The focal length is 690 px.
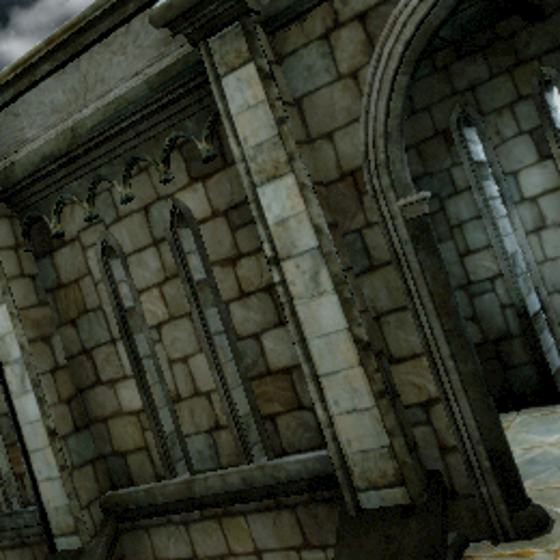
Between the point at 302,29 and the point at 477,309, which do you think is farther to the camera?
the point at 477,309

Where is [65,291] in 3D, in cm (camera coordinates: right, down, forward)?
(-226, 11, 734)

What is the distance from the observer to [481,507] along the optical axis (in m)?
4.95

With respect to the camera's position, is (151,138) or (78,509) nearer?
(151,138)

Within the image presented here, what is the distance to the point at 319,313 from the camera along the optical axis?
5295 mm

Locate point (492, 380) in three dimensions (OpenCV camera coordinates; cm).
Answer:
(252, 117, 821)

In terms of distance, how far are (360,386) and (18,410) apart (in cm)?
403

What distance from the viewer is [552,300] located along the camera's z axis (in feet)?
25.3

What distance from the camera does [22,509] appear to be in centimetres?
819

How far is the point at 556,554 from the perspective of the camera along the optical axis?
14.9 feet

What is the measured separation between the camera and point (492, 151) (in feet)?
25.5

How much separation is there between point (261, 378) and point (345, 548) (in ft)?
5.29

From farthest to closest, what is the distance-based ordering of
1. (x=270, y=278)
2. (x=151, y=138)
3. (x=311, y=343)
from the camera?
(x=151, y=138), (x=270, y=278), (x=311, y=343)

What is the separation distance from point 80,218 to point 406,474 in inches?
161

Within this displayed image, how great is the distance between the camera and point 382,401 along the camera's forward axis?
510 centimetres

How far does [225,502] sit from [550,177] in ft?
15.8

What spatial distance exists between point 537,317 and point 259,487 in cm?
397

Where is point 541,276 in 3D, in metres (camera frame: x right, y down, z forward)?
(2.95, -0.05, 7.73)

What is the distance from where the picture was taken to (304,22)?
5.18 metres

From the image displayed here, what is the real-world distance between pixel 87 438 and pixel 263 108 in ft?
13.6

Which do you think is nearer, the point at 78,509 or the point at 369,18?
the point at 369,18

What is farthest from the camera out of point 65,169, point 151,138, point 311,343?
point 65,169

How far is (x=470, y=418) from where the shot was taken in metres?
4.94
